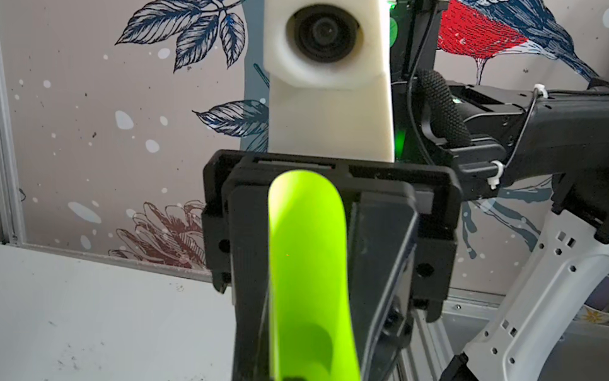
ok so the spot at pixel column 248, row 211 and the spot at pixel column 475, row 67, which one is further away from the camera in this shot
Options: the spot at pixel column 475, row 67 | the spot at pixel column 248, row 211
the spot at pixel column 475, row 67
farther from camera: the spot at pixel column 12, row 180 than the spot at pixel column 396, row 229?
Options: Yes | No
Yes
What's the camera depth reading for the spot at pixel column 442, row 197?
Options: 8.4cm | 16.7cm
16.7cm
whether the spot at pixel column 81, row 137 is farther from the viewer than the spot at pixel column 604, row 208
Options: No | Yes
Yes
